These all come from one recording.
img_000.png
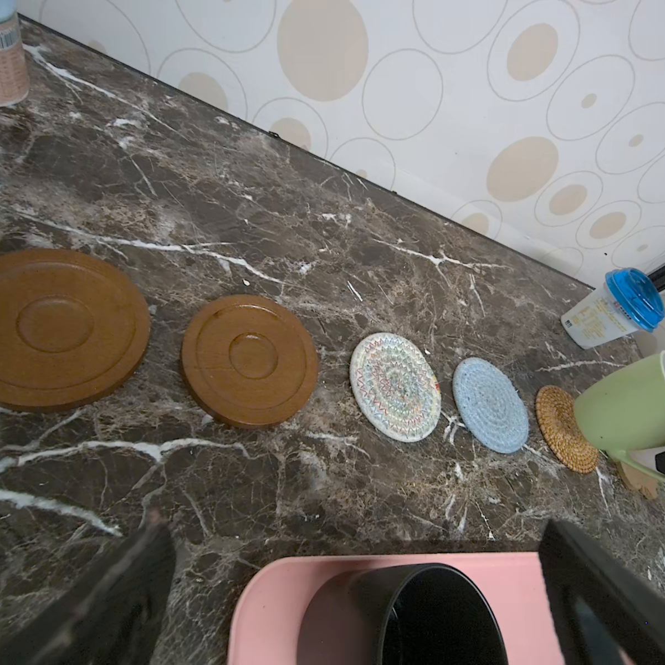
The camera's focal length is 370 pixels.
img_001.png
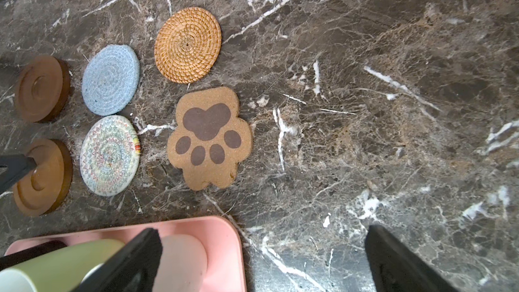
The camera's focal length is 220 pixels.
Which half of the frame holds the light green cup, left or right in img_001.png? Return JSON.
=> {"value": "left"}
